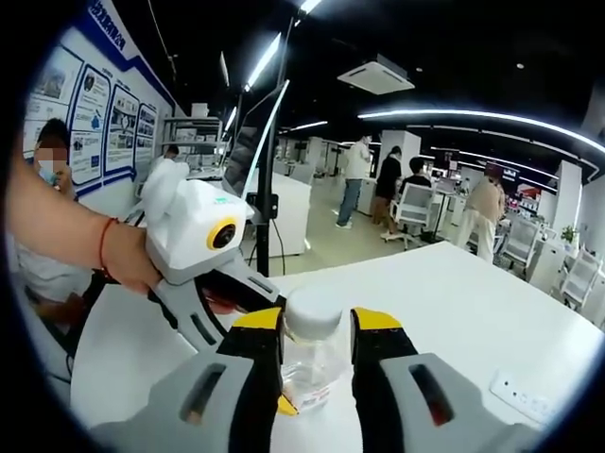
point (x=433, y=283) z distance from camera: 43.3 cm
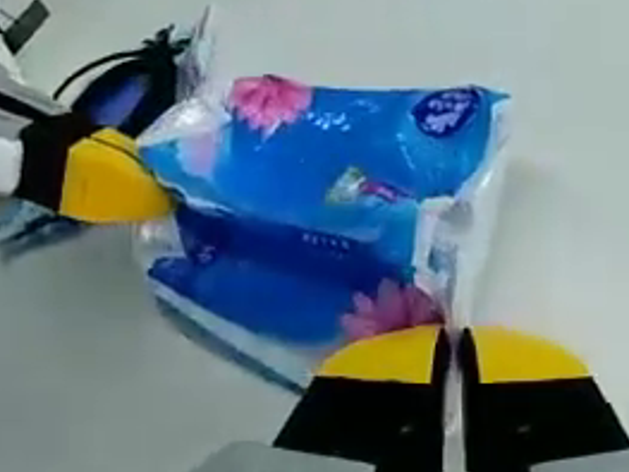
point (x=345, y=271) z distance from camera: 13.6 cm
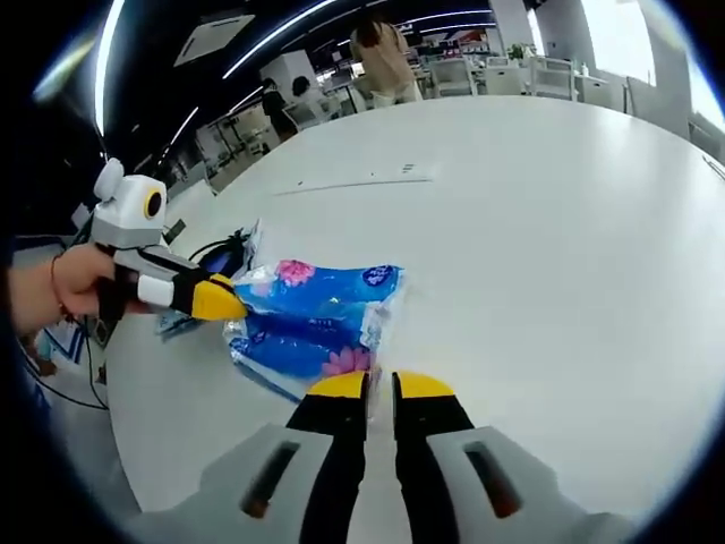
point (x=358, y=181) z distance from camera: 31.8 cm
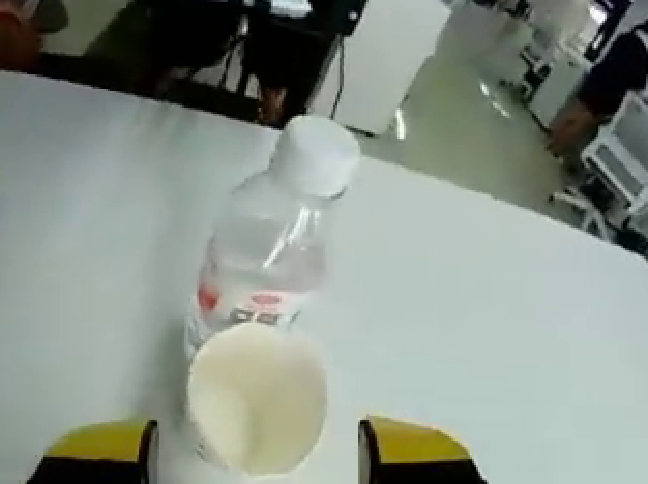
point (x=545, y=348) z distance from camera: 41.9 cm
